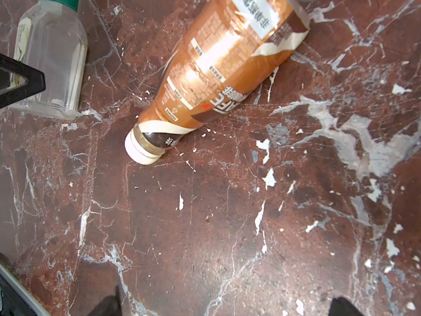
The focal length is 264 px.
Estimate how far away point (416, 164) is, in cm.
14.9
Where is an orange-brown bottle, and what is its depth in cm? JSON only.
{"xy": [229, 57], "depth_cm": 15.3}
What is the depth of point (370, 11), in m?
0.167
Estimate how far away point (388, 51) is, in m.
0.160
